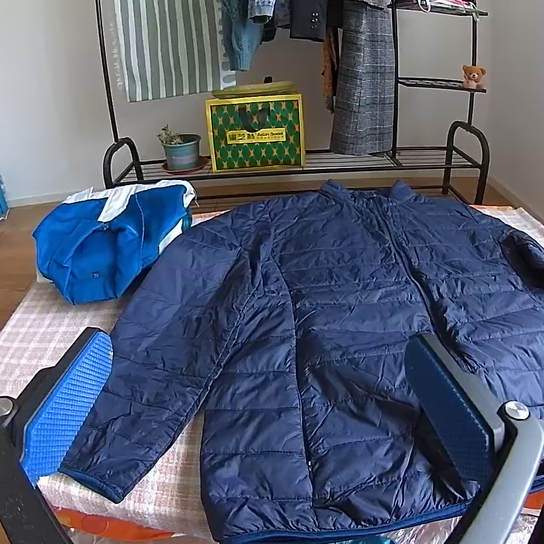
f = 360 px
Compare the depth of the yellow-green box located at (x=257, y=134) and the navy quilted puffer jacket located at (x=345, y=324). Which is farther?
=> The yellow-green box is the more distant one.
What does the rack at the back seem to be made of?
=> It seems to be made of dark metal bars.
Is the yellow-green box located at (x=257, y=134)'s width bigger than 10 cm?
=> Yes.
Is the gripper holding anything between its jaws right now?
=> Nothing, its jaws are open
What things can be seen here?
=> There is a navy puffer jacket, a blue and white bundle, a checked cloth, a potted plant, a green and yellow box, a small teddy bear, and a rack with hanging clothes.
